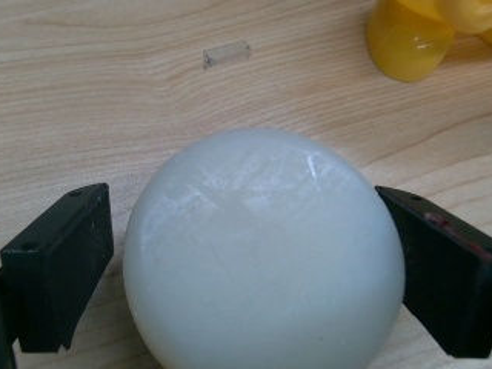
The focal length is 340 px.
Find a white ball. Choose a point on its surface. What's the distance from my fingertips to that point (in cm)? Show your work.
Where the fingertips would meet: pixel (234, 206), depth ≈ 11.4 cm
White ball: pixel (266, 272), depth ≈ 6.4 cm
Ahead = object depth - fingertip depth = 6.4 - 11.4 = -5.0 cm
Right of the fingertips ≈ 0.2 cm
Down from the fingertips ≈ 0.9 cm
Distance = sqrt(ahead^2 + right^2 + down^2) = sqrt((-5.0)^2 + 0.2^2 + 0.9^2) = 5.1 cm
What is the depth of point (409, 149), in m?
0.126
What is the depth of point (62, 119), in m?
0.126
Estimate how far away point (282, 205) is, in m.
0.066
